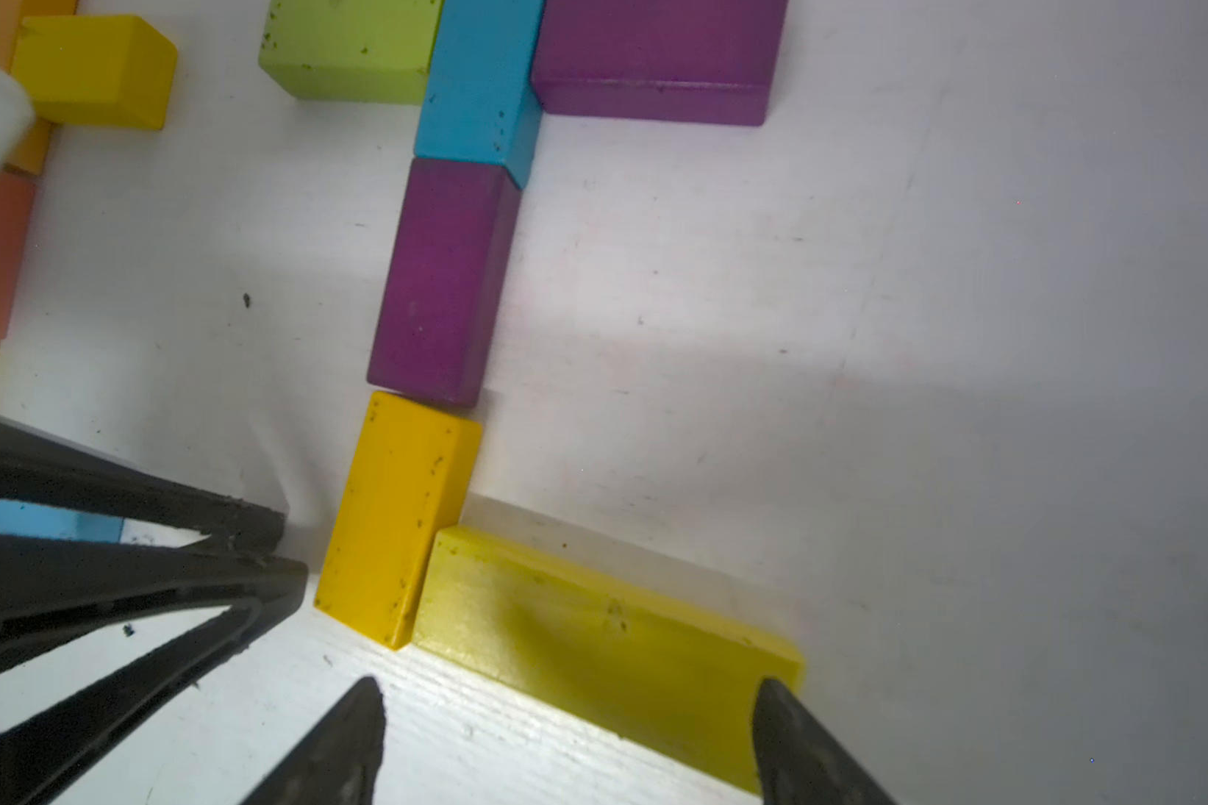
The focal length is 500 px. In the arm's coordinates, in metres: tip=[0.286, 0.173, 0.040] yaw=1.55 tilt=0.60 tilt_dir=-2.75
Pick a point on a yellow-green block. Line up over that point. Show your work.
Yellow-green block: at (604, 659)
Where the gripper would land: (585, 662)
Gap right in the picture ≈ 0.004 m
Gap up in the picture ≈ 0.000 m
Picture right, in the arm's axes = (cos(yaw), sin(yaw)) = (cos(1.55), sin(1.55)) = (0.021, 1.000)
Picture up, in the arm's axes = (-sin(yaw), cos(yaw)) = (-1.000, 0.021)
Move = gap right * picture right + gap up * picture up = 0.004 * (0.021, 1.000) + 0.000 * (-1.000, 0.021) = (0.000, 0.004) m
New position = tip + move = (0.286, 0.173) + (0.000, 0.004) = (0.286, 0.177) m
Length of the move = sqrt(0.000^2 + 0.004^2) = 0.004 m
Already lined up (within 0.02 m)? 0.004 < 0.02, so yes
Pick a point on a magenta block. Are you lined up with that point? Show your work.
Magenta block: at (657, 51)
Where the gripper would land: (585, 662)
Gap right in the picture ≈ 0.018 m
Gap up in the picture ≈ 0.134 m
Picture right, in the arm's axes = (cos(yaw), sin(yaw)) = (cos(1.55), sin(1.55)) = (0.021, 1.000)
Picture up, in the arm's axes = (-sin(yaw), cos(yaw)) = (-1.000, 0.021)
Move = gap right * picture right + gap up * picture up = 0.018 * (0.021, 1.000) + 0.134 * (-1.000, 0.021) = (-0.134, 0.021) m
New position = tip + move = (0.286, 0.173) + (-0.134, 0.021) = (0.152, 0.194) m
Length of the move = sqrt((-0.134)^2 + 0.021^2) = 0.136 m
Lined up (within 0.02 m)? 0.136 >= 0.02, so no
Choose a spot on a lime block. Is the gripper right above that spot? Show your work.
Lime block: at (351, 45)
Where the gripper would land: (585, 662)
Gap right in the picture ≈ -0.067 m
Gap up in the picture ≈ 0.155 m
Picture right, in the arm's axes = (cos(yaw), sin(yaw)) = (cos(1.55), sin(1.55)) = (0.021, 1.000)
Picture up, in the arm's axes = (-sin(yaw), cos(yaw)) = (-1.000, 0.021)
Move = gap right * picture right + gap up * picture up = -0.067 * (0.021, 1.000) + 0.155 * (-1.000, 0.021) = (-0.156, -0.064) m
New position = tip + move = (0.286, 0.173) + (-0.156, -0.064) = (0.130, 0.109) m
Length of the move = sqrt((-0.156)^2 + (-0.064)^2) = 0.169 m
Lined up (within 0.02 m)? 0.169 >= 0.02, so no
